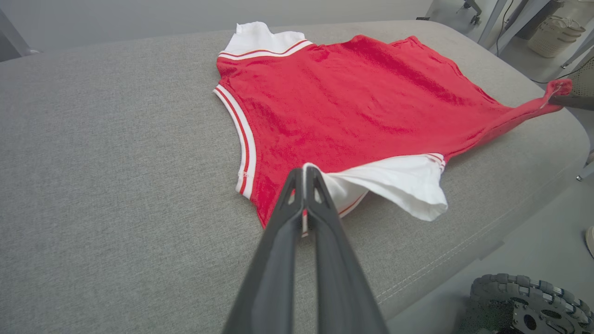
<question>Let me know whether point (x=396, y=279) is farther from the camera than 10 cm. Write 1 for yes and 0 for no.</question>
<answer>1</answer>
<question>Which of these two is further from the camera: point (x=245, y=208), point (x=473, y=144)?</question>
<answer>point (x=473, y=144)</answer>
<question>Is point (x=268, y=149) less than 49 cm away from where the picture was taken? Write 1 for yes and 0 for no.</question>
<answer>1</answer>
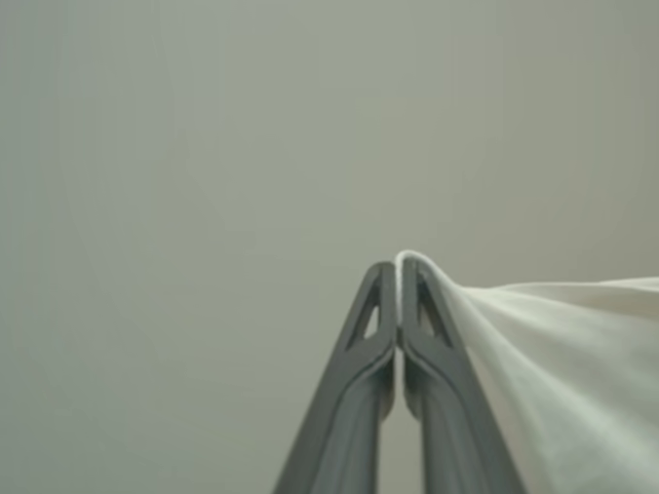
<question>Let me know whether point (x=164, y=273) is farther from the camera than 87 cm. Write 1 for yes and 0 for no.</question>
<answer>0</answer>
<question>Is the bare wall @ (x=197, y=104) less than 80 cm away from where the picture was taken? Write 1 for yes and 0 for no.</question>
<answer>1</answer>
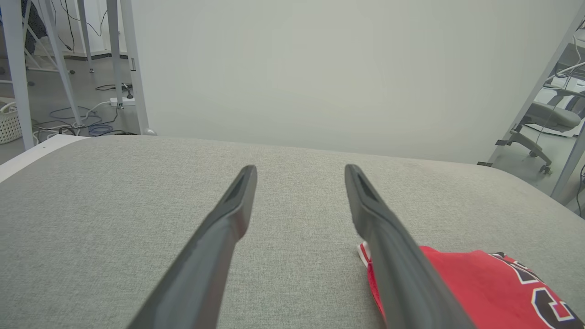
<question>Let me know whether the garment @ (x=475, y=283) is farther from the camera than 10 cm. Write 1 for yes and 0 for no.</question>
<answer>1</answer>
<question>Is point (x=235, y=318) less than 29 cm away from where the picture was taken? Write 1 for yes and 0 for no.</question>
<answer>1</answer>
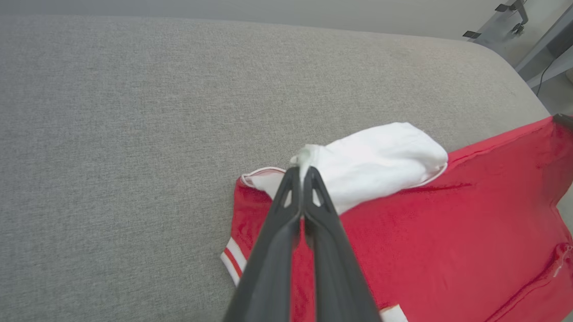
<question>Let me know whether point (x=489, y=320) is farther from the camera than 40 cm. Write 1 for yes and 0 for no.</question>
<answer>0</answer>
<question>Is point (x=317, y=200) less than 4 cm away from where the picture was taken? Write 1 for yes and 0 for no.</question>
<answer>0</answer>
